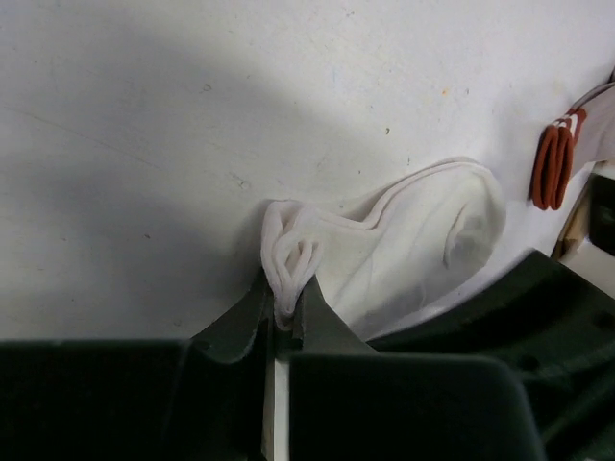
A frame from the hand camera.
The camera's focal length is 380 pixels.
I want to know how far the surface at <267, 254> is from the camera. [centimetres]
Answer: 13.9 cm.
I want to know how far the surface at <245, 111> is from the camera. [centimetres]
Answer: 12.1 cm.
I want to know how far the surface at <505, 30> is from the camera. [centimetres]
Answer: 20.1 cm.
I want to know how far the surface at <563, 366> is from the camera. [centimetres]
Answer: 14.5 cm.
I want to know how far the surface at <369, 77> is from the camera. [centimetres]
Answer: 15.0 cm.
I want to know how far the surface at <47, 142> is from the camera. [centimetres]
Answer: 9.0 cm.
